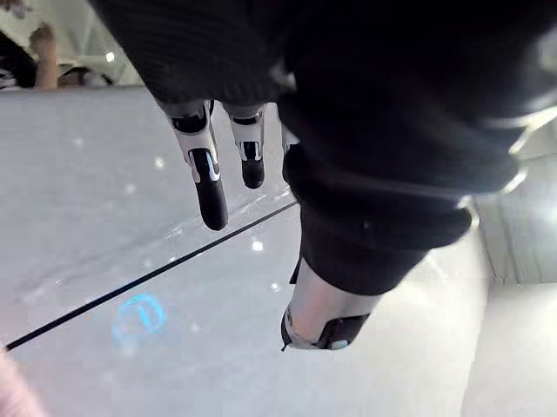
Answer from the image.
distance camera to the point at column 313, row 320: 7.5 cm
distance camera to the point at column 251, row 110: 13.7 cm
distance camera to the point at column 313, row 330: 7.6 cm
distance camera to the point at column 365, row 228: 5.5 cm
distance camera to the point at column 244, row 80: 6.3 cm
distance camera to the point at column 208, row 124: 12.8 cm
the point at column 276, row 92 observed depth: 6.2 cm
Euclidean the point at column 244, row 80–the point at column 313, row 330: 7.0 cm
